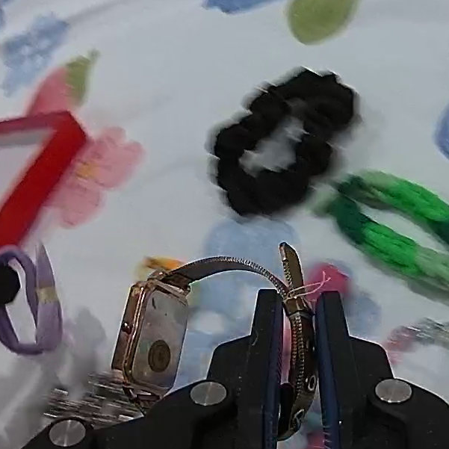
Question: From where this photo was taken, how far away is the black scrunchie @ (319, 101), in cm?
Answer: Roughly 23 cm from the viewpoint.

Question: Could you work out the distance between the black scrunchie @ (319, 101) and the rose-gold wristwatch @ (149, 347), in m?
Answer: Just about 0.14 m.

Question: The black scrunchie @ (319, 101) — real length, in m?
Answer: I make the black scrunchie @ (319, 101) about 0.08 m.

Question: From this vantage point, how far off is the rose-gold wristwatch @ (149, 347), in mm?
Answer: Close to 129 mm.

